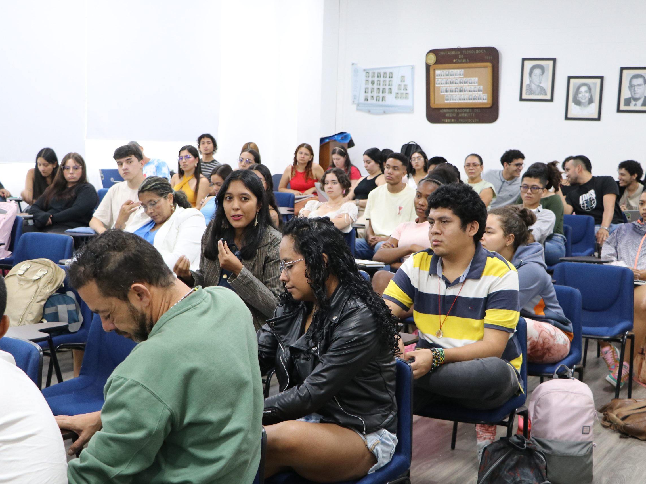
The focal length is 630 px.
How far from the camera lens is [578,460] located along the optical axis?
8.54 feet

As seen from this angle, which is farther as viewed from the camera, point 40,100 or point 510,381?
point 40,100

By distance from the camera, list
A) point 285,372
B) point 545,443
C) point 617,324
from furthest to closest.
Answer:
point 617,324
point 545,443
point 285,372

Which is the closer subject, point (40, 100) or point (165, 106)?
point (40, 100)

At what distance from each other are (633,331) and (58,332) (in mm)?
3487

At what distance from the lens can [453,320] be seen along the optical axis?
2.45 metres

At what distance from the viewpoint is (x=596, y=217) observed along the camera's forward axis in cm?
670

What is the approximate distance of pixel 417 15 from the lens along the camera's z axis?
9.09 metres

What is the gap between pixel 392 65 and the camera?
9.34 m

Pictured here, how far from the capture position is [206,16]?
9.08 m

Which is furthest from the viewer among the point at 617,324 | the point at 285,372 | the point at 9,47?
the point at 9,47

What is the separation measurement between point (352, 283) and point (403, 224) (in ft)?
9.07

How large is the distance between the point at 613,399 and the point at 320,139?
6.61 meters

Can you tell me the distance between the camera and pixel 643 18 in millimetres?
7522

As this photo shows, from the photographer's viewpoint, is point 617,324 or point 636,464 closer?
point 636,464

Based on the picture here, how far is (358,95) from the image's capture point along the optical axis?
379 inches

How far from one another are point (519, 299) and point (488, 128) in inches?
255

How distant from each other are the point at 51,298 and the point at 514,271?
2.25m

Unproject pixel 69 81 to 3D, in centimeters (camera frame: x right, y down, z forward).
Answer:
(-301, -191, 749)

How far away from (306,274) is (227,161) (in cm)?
776

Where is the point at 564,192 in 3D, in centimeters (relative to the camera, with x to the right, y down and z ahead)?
(262, -54, 691)

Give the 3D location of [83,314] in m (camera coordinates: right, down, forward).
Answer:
(-1.18, 0.36, 3.10)

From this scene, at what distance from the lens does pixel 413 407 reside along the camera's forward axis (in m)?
2.10
